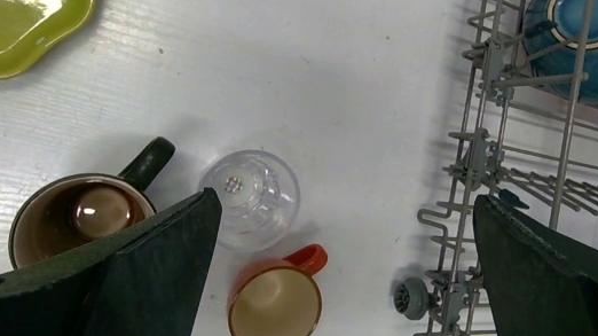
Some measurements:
how far forward must the claw go to be level with the small orange cup @ column 274, row 312
In centimeters, please.
3.9

Figure out the distance from the fingertips to the dark brown mug @ column 80, row 209. In centimeters, please.
22.9

Should the end effector go left or right so it's aligned with the small orange cup @ column 274, row 312?
left

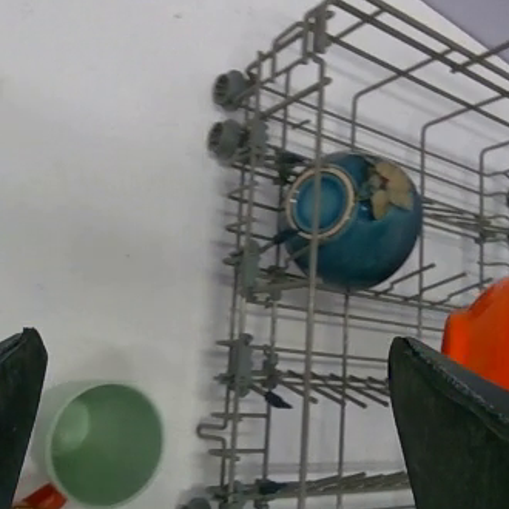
how far forward must the claw go to be level with the blue bowl @ column 369, row 225
In centimeters, please.
24.7

Should the end effector go left or right so it's aligned with the blue bowl @ column 369, row 225?
right

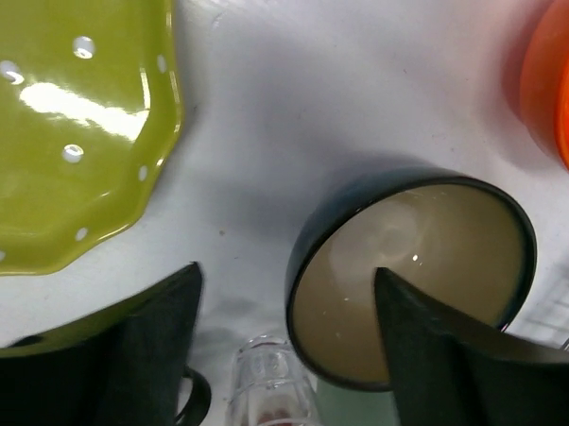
how far forward must the claw go to be level with the bowl @ column 563, row 65
In centimeters, please.
6.2

Should the end effector go left or right so it's aligned with the bowl @ column 563, row 65?
right

